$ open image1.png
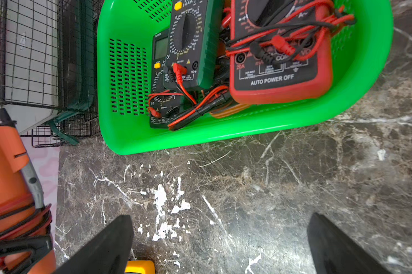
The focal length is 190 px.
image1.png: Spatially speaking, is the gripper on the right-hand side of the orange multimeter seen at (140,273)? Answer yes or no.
yes
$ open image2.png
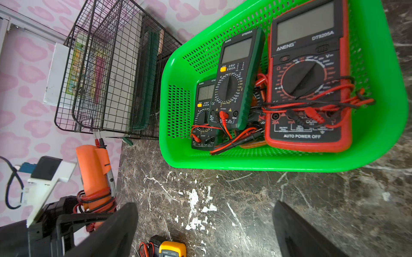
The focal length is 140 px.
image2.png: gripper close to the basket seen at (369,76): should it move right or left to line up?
right
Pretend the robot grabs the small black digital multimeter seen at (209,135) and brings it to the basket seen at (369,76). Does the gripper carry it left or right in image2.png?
right
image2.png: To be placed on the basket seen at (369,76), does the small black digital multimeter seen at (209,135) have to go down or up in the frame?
up
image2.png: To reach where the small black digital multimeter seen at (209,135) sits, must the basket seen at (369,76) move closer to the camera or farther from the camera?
farther
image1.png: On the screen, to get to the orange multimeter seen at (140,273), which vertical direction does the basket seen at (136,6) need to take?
down
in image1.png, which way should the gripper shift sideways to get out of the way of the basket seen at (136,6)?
right
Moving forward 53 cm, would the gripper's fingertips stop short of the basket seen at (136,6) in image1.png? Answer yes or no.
no
